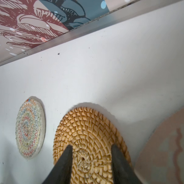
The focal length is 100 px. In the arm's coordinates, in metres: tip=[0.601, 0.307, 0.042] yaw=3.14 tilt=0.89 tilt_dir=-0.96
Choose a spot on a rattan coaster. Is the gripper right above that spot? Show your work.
Rattan coaster: pixel (88, 143)
Going straight down, the gripper lands at: (99, 145)
Offset right in the image ≈ -0.014 m
Offset up in the image ≈ 0.000 m
Image right, in the arm's axes = (cos(yaw), sin(yaw)) = (cos(3.14), sin(3.14)) = (-1.000, 0.002)
Image up, in the arm's axes = (-sin(yaw), cos(yaw)) = (-0.002, -1.000)
Move = offset right × image right + offset up × image up = -0.014 × (-1.000, 0.002) + 0.000 × (-0.002, -1.000) = (0.014, 0.000) m
Goal = tip + move = (0.601, 0.307) + (0.014, 0.000) = (0.615, 0.307) m
Length of the move = √(0.014² + 0.000²) = 0.014 m
Lined up (within 0.02 m)? 0.014 < 0.02, so yes
